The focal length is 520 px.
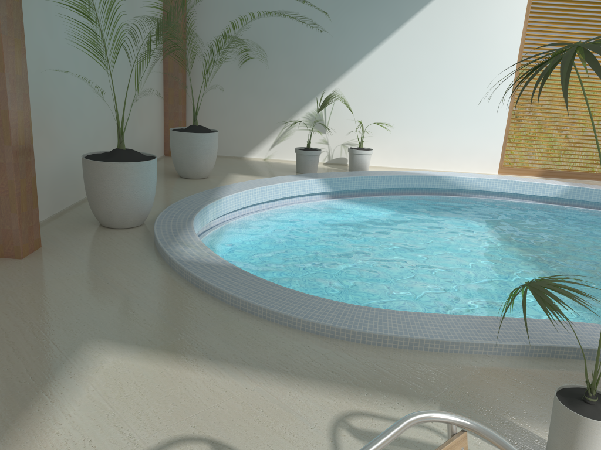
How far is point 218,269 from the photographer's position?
3794 mm

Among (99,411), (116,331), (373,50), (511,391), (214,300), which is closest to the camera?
(99,411)

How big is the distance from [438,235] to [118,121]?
12.3 feet

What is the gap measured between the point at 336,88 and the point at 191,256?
18.0 ft

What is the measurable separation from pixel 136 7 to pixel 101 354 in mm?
5600

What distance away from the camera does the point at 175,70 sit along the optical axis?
8331 millimetres

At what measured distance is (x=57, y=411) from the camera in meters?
2.28

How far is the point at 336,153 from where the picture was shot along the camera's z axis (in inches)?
353

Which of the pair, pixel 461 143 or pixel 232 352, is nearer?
pixel 232 352

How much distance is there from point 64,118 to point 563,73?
4.77 metres

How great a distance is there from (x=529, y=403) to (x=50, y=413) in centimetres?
224

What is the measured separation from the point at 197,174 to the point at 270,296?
404cm

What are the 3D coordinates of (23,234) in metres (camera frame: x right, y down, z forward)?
(-2.10, 0.07, 3.94)

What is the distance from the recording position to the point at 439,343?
117 inches

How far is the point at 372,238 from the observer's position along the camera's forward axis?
5.91 m

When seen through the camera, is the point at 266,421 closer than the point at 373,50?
Yes

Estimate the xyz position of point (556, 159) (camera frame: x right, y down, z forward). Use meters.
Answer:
(7.58, -1.94, 15.43)

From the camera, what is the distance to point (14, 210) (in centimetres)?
384

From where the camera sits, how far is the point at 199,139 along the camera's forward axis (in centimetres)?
686

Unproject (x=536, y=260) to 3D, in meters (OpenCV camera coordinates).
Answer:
(2.50, 0.38, 5.52)

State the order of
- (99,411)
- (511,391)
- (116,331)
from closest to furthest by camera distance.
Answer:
(99,411)
(511,391)
(116,331)

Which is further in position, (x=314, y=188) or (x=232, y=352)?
(x=314, y=188)

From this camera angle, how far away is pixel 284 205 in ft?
23.2
